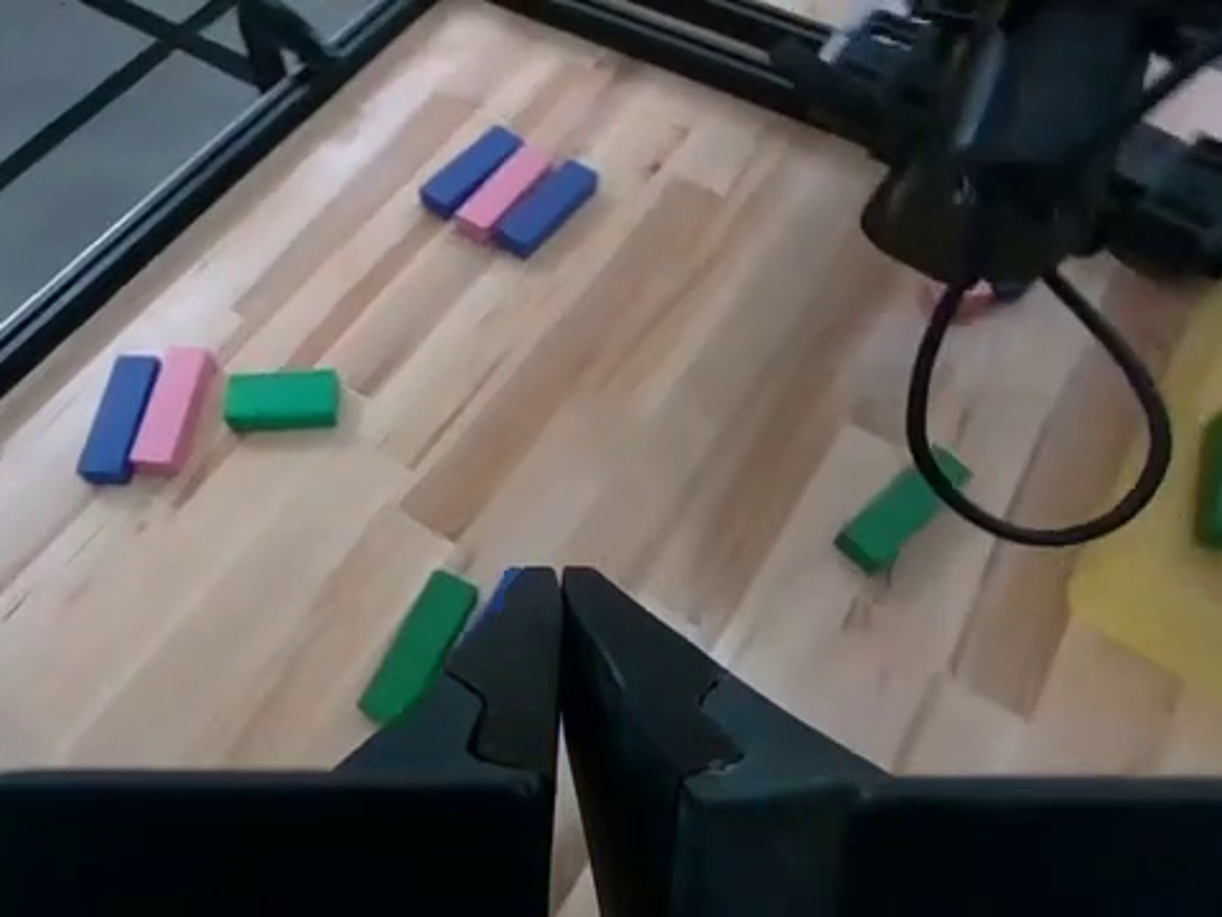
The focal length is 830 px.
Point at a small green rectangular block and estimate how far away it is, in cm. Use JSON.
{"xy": [288, 398], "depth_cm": 45.1}
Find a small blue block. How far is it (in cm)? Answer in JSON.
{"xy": [108, 467], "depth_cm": 43.5}
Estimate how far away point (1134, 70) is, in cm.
24.8
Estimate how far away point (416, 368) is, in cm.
47.2
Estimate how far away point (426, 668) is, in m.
0.378
